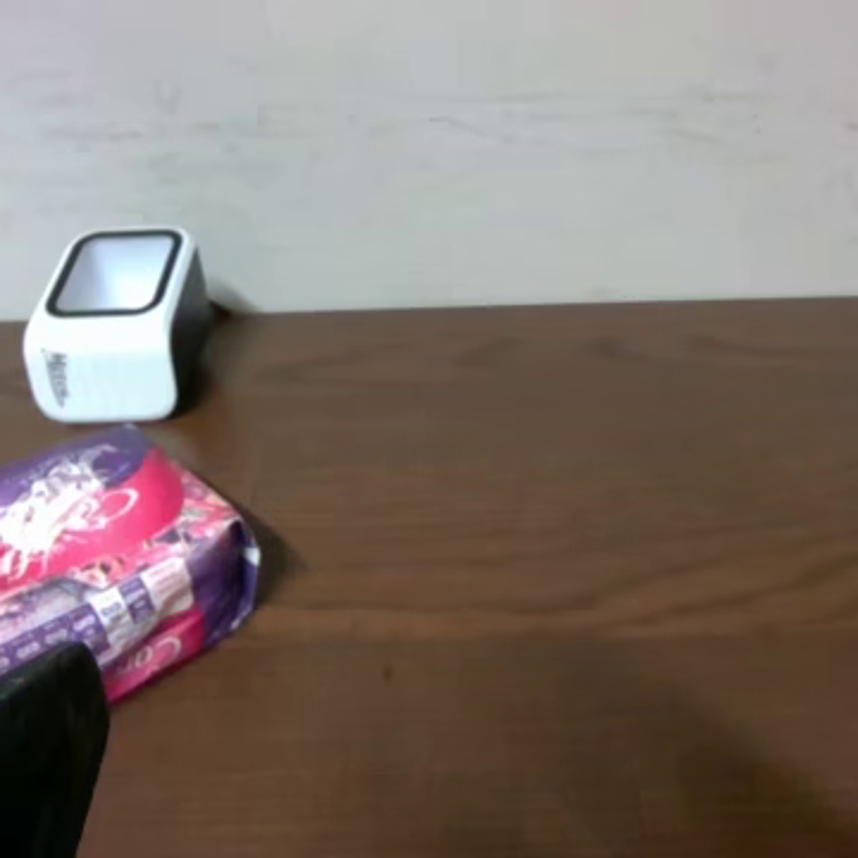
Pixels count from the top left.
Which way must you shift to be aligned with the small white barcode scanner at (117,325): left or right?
left

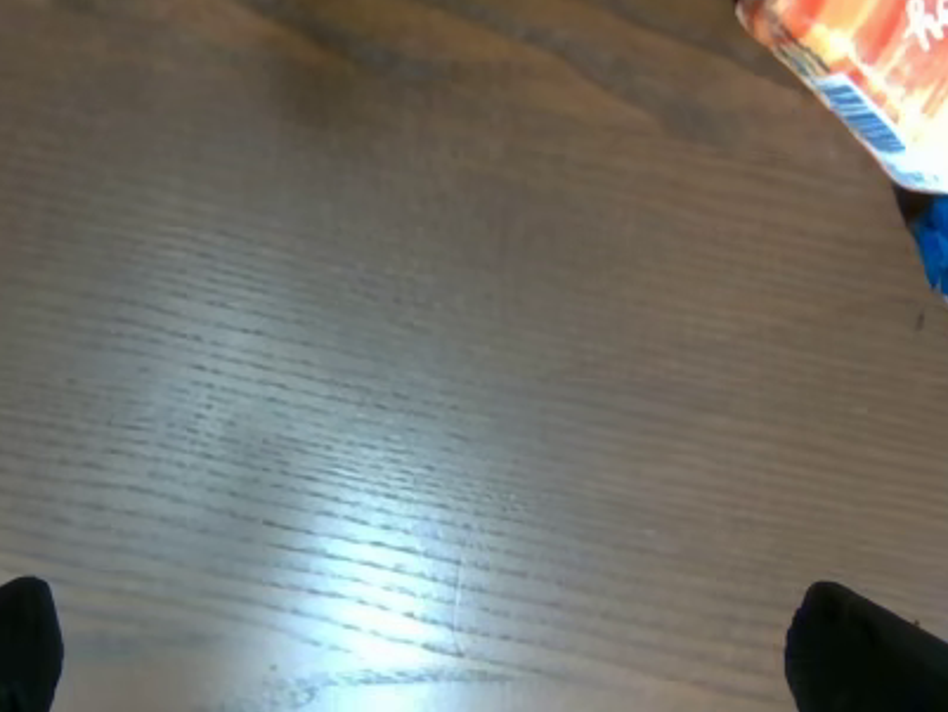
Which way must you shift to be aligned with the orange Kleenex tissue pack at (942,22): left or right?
right

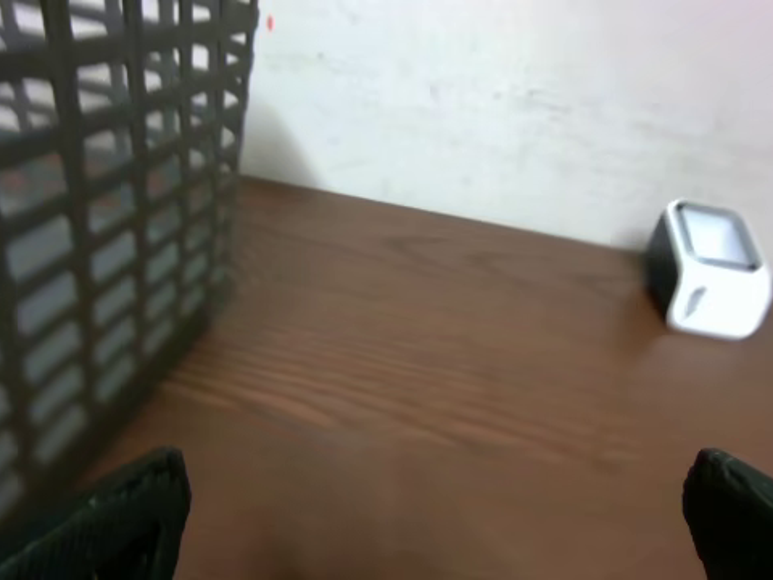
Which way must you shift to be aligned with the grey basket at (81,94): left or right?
left

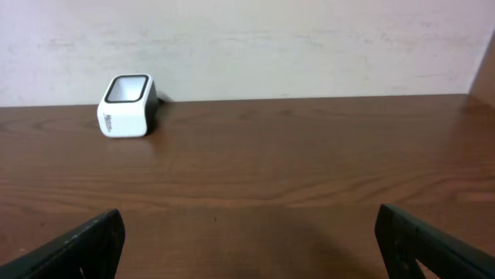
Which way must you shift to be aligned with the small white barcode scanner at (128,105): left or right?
left

